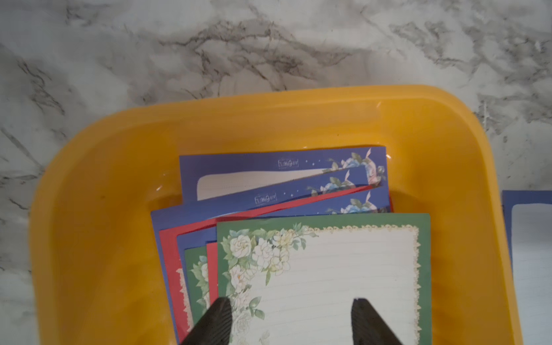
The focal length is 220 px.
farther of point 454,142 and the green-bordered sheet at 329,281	green-bordered sheet at 329,281
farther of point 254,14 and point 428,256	point 254,14
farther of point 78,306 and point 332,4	point 332,4
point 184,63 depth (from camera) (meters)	0.19
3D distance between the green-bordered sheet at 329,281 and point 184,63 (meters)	0.20
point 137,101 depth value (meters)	0.18
